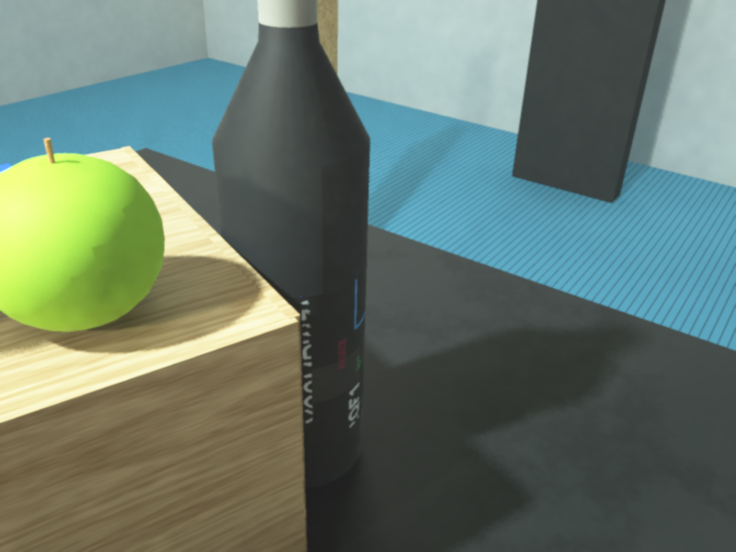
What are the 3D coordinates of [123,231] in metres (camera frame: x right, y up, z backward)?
(-0.098, 0.018, -0.277)

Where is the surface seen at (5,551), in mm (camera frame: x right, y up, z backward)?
(-149, -113, -282)

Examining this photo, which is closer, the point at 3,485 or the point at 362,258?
the point at 3,485

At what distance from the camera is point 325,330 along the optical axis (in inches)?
15.93

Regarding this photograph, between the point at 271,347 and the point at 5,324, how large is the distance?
120 mm

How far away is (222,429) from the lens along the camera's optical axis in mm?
320

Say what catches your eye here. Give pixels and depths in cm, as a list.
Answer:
- bottle (303, 216): 36.2 cm

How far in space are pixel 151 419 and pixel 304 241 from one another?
0.408 feet

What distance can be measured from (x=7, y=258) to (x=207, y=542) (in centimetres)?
17.6

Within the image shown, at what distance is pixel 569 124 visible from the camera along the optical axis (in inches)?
112.30

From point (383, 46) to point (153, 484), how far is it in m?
3.86

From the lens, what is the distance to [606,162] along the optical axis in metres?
2.83

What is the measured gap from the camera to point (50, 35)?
388.0cm

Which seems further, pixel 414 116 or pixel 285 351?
pixel 414 116

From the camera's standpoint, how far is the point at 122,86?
415.9 centimetres

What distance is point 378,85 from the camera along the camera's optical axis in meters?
4.04

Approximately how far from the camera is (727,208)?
2.88 metres

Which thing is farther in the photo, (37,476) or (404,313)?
(404,313)
